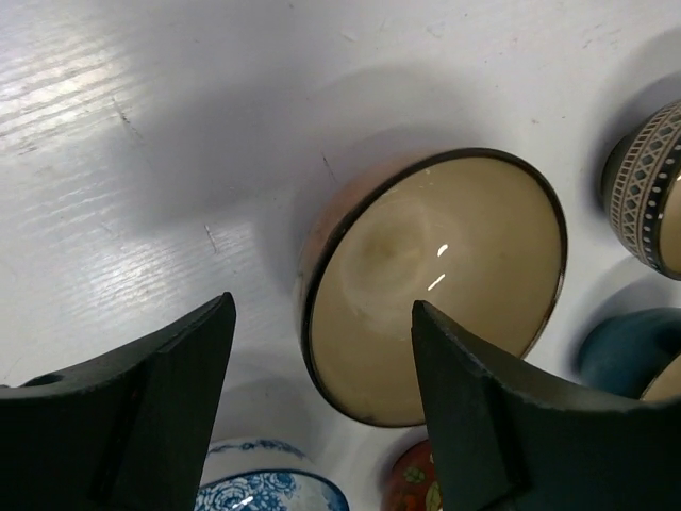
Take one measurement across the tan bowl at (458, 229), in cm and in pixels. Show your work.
Physical span ≈ 12.3 cm
Edges: (304, 357), (553, 191)
Apparent span = √((553 − 304)² + (357 − 191)²) = 299 px
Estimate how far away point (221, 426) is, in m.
0.238
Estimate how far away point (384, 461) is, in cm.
30.5
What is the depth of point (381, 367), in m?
0.212
